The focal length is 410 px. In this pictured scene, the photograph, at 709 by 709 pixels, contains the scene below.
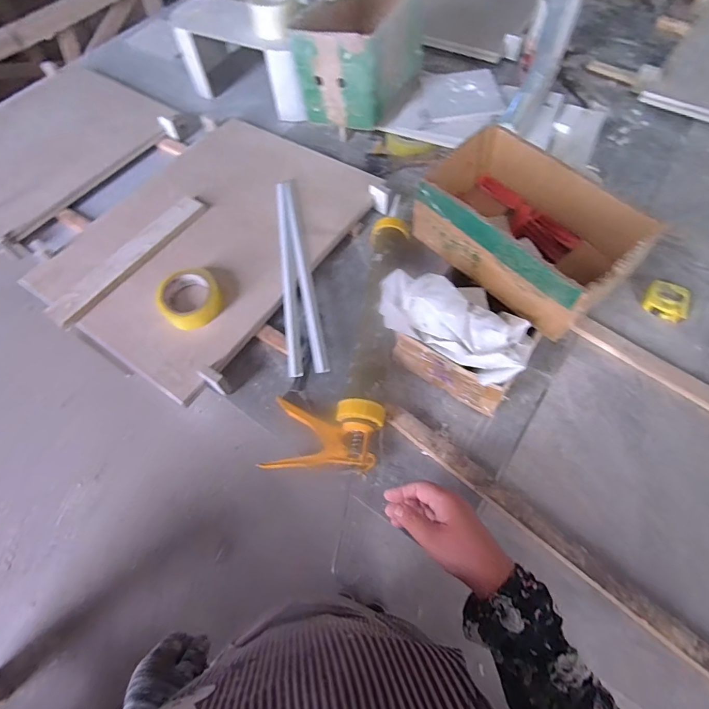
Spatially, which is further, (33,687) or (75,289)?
(33,687)

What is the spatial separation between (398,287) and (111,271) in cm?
51.8

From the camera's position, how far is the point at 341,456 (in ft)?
1.800

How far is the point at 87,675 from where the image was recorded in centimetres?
115.9

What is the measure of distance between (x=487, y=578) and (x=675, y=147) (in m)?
0.947

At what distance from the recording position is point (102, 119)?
3.336ft

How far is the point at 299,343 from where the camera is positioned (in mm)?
642

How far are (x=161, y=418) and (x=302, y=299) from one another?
1.113m

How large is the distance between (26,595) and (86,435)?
1.661 ft

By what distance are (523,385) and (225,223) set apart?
602 mm

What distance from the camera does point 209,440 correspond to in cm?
147.9

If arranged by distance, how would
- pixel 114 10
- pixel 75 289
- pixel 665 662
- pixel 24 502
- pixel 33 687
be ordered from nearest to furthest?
pixel 665 662 → pixel 75 289 → pixel 33 687 → pixel 24 502 → pixel 114 10

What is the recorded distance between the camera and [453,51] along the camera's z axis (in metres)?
1.031

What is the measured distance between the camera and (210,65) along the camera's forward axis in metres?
1.073

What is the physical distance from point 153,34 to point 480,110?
96.7 centimetres

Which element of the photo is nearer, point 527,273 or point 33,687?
point 527,273

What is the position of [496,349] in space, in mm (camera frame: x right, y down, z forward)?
(169, -6, 483)

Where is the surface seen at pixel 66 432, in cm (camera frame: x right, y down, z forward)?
(-106.0, 28.9, 149.4)

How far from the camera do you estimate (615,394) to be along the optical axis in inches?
23.92

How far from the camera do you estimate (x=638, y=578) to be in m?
0.500

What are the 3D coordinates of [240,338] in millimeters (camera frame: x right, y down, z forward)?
(-183, -25, 648)

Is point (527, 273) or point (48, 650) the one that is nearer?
point (527, 273)

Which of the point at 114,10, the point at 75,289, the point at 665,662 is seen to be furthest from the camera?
the point at 114,10
